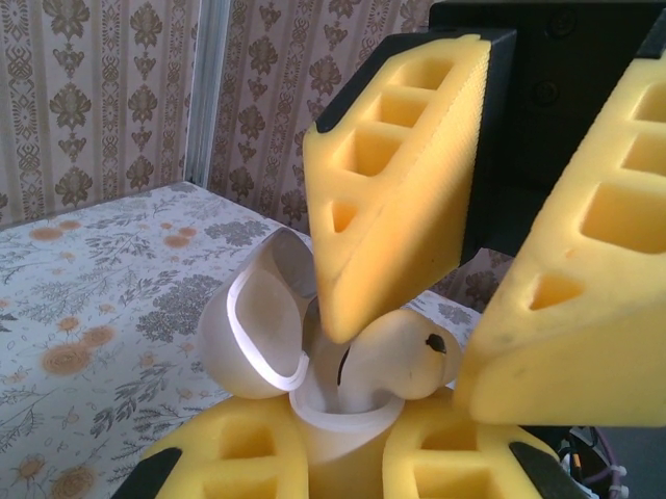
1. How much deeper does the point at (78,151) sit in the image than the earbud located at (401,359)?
Around 60.8 cm deeper.
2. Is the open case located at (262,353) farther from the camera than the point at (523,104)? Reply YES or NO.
NO
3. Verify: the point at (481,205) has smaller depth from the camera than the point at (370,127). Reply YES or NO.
NO
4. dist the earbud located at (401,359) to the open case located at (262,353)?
Approximately 2.4 cm.
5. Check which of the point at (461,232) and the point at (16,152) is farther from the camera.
That's the point at (16,152).
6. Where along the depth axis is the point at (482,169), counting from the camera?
Approximately 10.5 cm.
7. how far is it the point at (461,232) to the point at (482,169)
roughly 1.7 cm
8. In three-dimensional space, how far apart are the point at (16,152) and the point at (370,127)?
About 71.1 cm apart.
